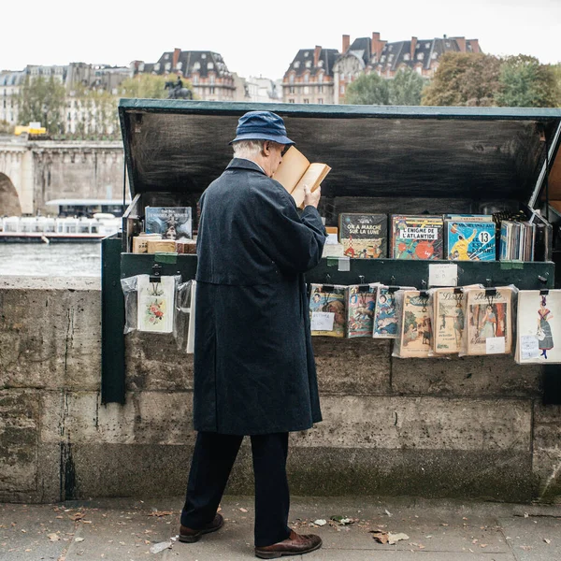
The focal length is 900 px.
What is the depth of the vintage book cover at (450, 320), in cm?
398.6
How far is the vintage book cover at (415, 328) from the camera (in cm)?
402.0
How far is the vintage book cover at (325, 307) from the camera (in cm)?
407.4
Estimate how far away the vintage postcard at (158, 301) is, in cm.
403.1
